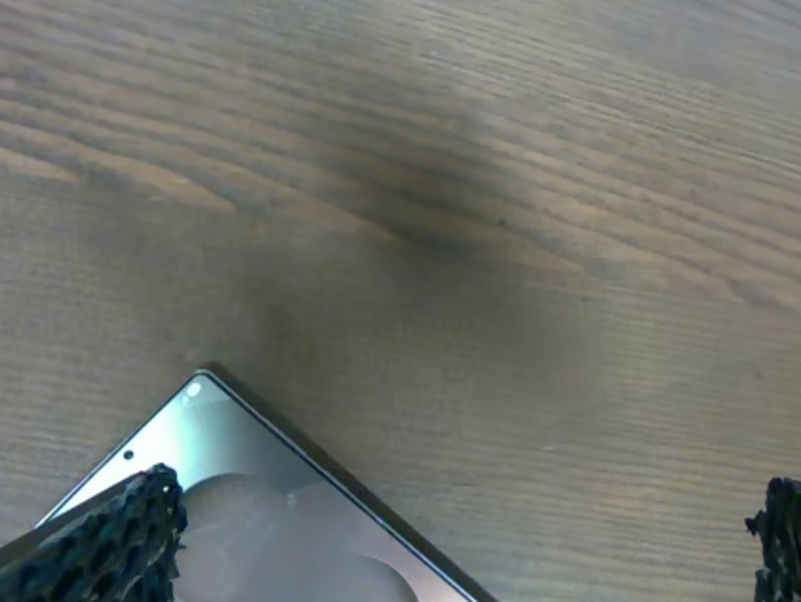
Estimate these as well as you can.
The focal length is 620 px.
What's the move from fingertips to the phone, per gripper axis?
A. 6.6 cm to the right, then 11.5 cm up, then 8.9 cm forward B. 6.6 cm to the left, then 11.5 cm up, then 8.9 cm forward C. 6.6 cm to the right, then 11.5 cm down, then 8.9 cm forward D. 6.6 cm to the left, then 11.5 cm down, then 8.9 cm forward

D. 6.6 cm to the left, then 11.5 cm down, then 8.9 cm forward

